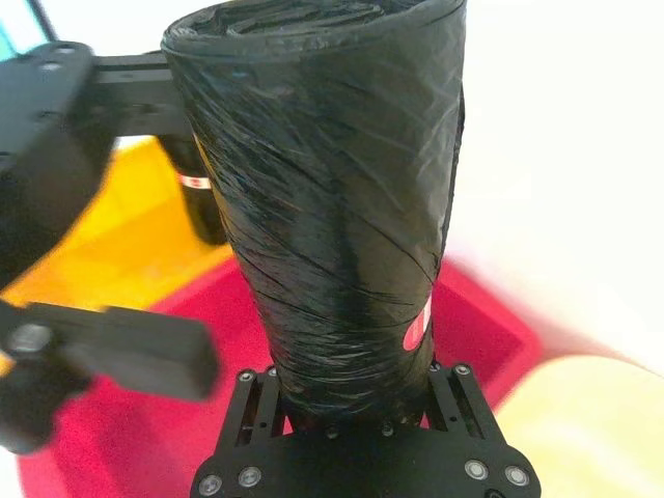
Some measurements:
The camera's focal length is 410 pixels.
From the lens, pixel x=346, y=46 is about 54 millimetres away.
From the lens, the roll at x=332, y=198 is about 69 millimetres away.
From the lens, pixel x=328, y=436 is about 108 millimetres away.
From the lens, pixel x=155, y=434 is about 266 millimetres away.
From the lens, pixel x=625, y=249 is about 180 millimetres away.
From the lens, pixel x=400, y=313 is about 93 millimetres away.
The straight-line distance between pixel x=346, y=46 and the roll at x=332, y=198 is 24 millimetres.
